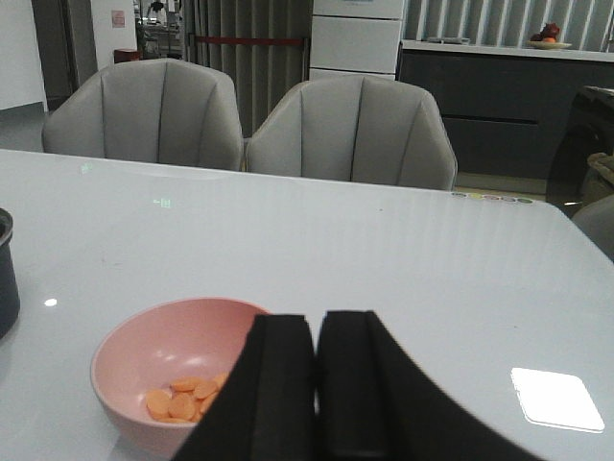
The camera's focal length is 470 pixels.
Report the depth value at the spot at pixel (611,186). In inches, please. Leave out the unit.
57
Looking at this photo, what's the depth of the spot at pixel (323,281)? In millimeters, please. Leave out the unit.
537
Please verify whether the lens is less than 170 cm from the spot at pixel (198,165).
Yes
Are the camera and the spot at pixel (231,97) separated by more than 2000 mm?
No
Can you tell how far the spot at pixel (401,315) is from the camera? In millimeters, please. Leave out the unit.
483
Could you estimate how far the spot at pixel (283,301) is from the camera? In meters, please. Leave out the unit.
0.50
